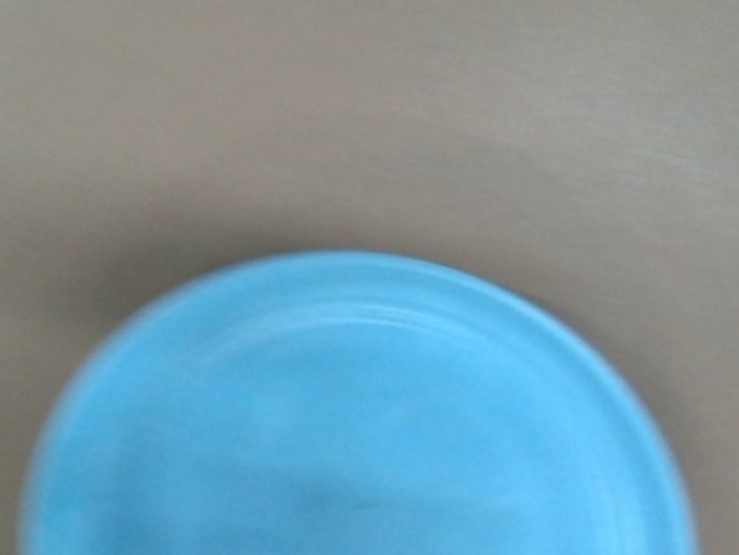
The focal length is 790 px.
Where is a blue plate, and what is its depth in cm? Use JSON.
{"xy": [348, 440], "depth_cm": 24.1}
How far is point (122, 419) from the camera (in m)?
0.239
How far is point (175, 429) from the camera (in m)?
0.244
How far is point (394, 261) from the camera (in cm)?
20.8
